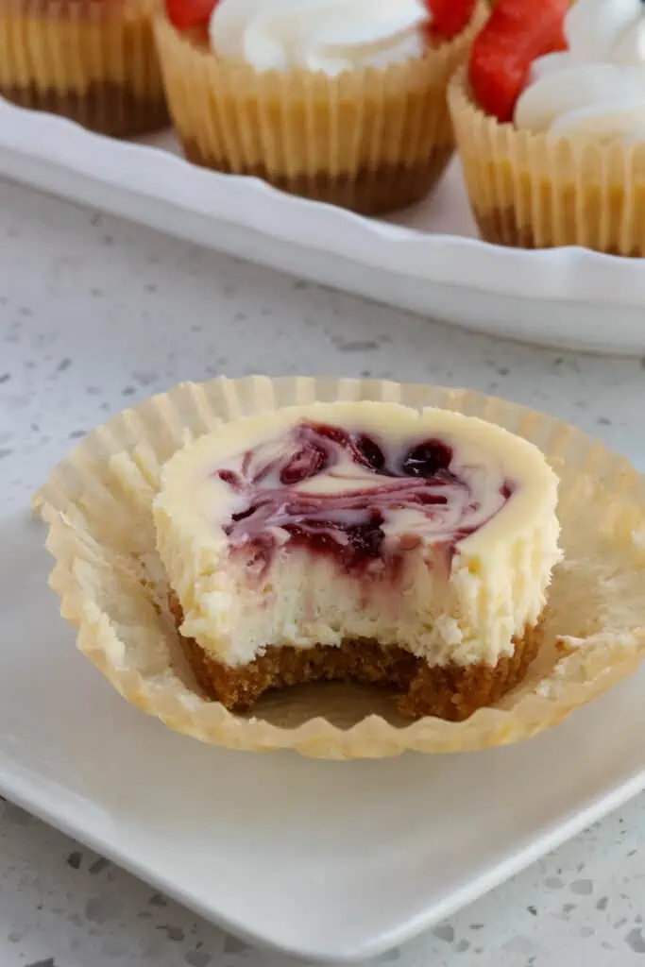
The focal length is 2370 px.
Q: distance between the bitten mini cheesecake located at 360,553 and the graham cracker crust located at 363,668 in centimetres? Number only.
1.8
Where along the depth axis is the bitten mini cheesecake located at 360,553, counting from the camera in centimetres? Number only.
36.6
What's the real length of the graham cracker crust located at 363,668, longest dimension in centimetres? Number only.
5.1
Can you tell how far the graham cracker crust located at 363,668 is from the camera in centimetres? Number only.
37.0
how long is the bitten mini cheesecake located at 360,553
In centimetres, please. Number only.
6.2
